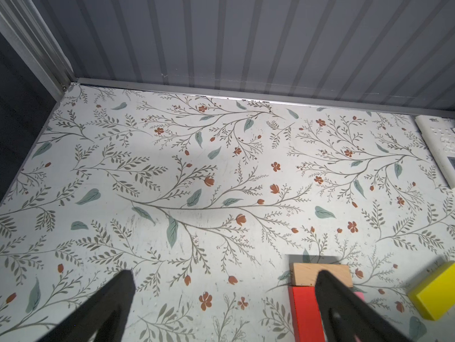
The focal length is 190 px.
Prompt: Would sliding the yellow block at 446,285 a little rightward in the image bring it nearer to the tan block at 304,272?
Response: No.

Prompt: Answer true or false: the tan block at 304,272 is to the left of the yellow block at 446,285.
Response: True.

